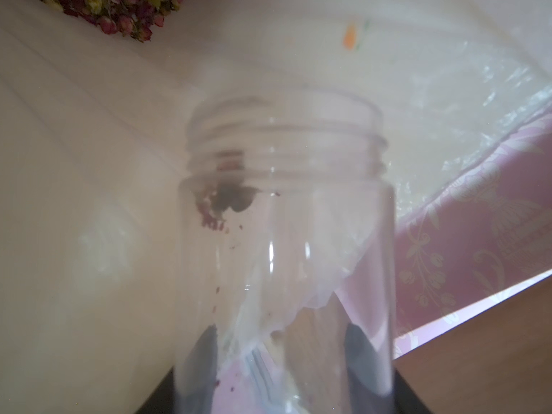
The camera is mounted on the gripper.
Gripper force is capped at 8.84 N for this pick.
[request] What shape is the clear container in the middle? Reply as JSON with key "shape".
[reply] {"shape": "cylindrical"}
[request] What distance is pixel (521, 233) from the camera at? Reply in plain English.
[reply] Maybe 12.7 inches.
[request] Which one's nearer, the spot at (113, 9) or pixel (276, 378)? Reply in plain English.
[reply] I'd say pixel (276, 378).
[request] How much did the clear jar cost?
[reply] Can't tell the jar's price from a photo.
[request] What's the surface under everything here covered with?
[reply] a pale cloth or plastic cover
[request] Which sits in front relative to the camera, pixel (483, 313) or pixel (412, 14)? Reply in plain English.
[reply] The nearer one is pixel (412, 14).
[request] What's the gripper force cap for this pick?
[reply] The gripper force is capped at 8.84 N.
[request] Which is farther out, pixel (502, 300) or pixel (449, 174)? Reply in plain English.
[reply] Pixel (502, 300) is more distant.
